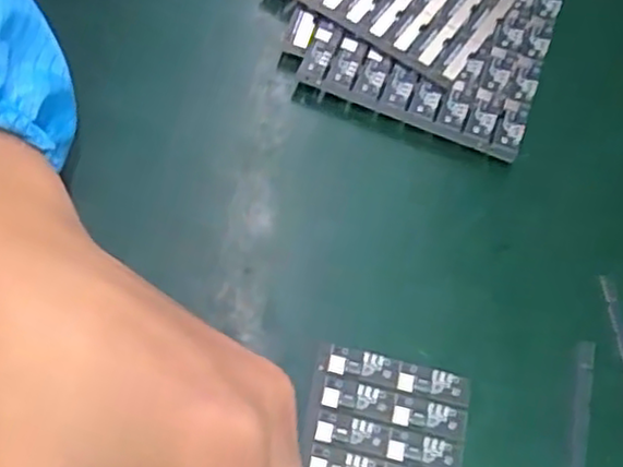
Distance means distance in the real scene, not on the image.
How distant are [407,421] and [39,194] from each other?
146 millimetres

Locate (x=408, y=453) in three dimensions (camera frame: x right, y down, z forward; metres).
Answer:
(0.033, 0.075, 0.262)

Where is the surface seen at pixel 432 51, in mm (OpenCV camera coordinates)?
(51, -78, 327)

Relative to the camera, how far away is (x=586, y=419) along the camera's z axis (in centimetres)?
27.9

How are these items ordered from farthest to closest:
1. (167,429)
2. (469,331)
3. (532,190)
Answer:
(532,190) > (469,331) > (167,429)

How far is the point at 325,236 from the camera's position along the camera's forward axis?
29.4cm

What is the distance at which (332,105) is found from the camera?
1.051ft

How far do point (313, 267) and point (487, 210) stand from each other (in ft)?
0.247

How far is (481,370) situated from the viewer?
0.914 feet

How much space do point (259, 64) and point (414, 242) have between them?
0.339 ft

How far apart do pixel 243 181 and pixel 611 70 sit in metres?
0.173

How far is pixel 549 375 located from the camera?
0.284m

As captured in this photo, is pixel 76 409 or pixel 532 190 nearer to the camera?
pixel 76 409

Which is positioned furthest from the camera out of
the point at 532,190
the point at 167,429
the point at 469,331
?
the point at 532,190

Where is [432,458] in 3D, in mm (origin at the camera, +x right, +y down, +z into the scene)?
(41, 77, 263)

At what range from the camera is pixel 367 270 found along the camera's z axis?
0.289 meters

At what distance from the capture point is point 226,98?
1.029 feet

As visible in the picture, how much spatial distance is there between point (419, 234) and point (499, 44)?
0.327 feet

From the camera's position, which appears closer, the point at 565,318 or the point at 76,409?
the point at 76,409

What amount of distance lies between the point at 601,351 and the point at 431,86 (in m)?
0.124

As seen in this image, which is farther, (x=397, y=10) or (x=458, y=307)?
(x=397, y=10)

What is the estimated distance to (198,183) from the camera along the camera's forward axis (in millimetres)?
298

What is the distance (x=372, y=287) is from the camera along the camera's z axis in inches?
11.28
